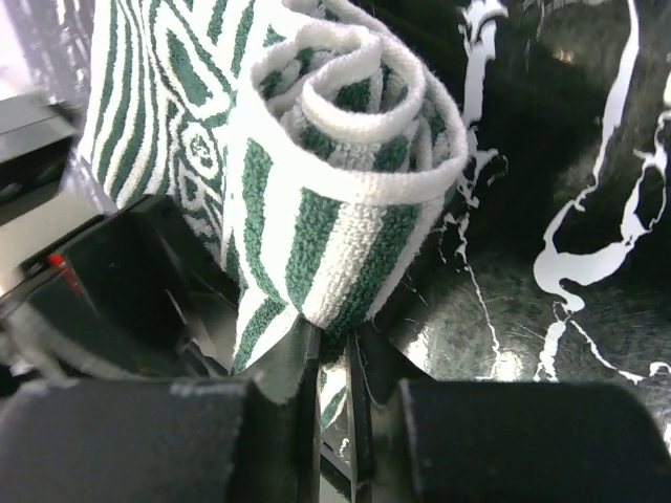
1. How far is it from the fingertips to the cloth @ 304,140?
74 millimeters.
